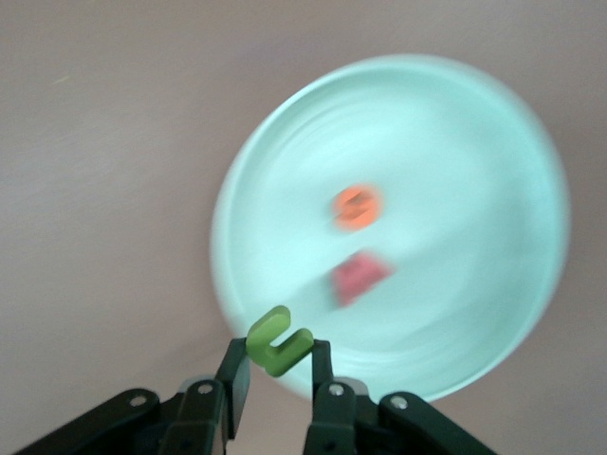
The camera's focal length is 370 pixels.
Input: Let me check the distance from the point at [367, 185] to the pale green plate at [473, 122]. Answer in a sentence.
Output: The distance is about 7.0 centimeters.
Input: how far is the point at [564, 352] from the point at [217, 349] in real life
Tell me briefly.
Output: Just about 23.7 centimeters.
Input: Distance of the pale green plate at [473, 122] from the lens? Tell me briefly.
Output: About 20.9 centimeters.
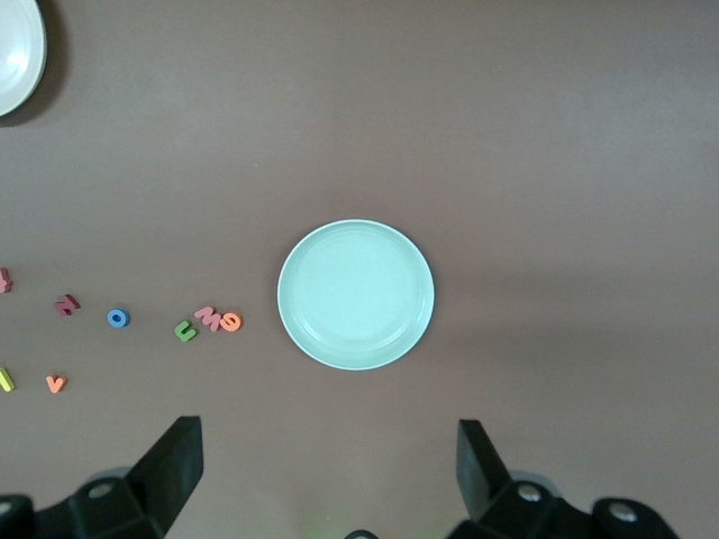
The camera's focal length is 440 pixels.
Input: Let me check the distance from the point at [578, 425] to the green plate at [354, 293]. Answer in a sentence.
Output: The distance is about 36.9 centimeters.
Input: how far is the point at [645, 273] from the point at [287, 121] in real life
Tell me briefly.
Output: Just about 49.7 centimeters.
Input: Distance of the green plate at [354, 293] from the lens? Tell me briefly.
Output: About 57.1 centimeters.
